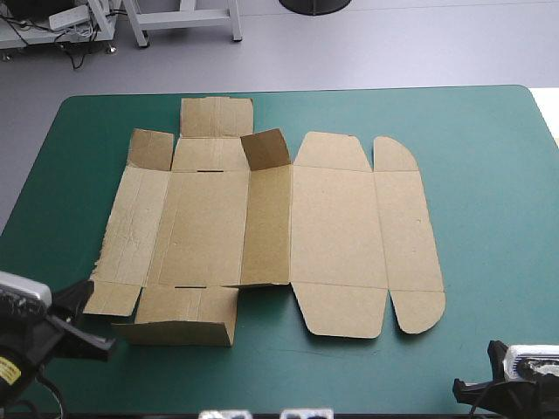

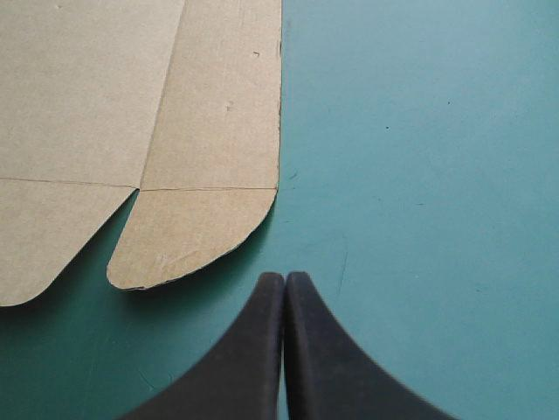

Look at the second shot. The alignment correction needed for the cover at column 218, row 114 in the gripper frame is 5 cm left and 1 cm up.
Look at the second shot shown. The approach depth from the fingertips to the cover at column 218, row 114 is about 24 cm.
